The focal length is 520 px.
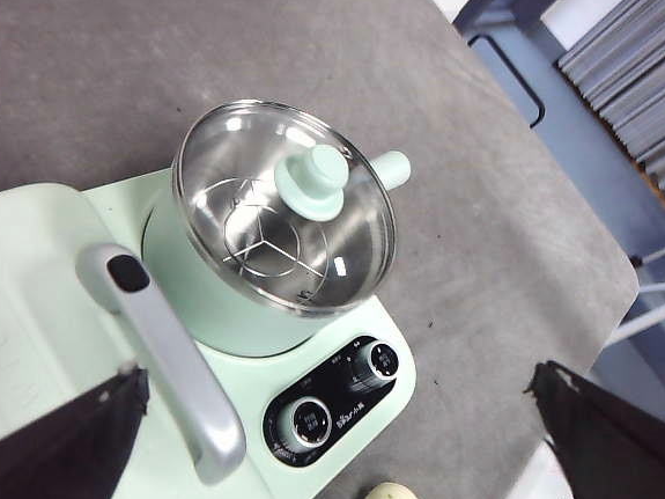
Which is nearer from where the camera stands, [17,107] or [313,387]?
[313,387]

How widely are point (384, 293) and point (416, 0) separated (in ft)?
1.992

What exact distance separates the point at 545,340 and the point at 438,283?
6.62 inches

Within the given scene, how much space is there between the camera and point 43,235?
30.6 centimetres

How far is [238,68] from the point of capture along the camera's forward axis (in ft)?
1.947

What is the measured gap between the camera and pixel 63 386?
275 mm

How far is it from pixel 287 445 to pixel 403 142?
45.4 centimetres

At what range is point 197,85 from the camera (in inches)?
21.62

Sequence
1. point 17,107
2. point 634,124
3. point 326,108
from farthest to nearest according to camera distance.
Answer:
point 634,124 > point 326,108 > point 17,107

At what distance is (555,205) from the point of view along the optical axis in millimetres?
823

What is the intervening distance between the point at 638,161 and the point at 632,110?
1.033ft

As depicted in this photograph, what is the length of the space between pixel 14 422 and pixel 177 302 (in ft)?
0.365

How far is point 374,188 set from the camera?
14.69 inches

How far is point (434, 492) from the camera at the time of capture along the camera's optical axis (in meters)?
0.467

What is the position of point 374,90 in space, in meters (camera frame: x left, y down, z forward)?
(-0.057, -0.216, 0.716)

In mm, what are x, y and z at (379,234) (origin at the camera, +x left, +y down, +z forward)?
(-34, -11, 370)

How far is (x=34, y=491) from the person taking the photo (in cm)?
8.5

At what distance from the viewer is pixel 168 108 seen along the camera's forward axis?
51.4 cm

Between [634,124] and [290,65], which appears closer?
[290,65]

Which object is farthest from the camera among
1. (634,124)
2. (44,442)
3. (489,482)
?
(634,124)

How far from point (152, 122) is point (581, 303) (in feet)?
1.965

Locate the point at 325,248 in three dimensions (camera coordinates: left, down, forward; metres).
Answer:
(0.005, -0.001, 0.373)

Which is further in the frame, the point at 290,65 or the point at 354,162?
the point at 290,65
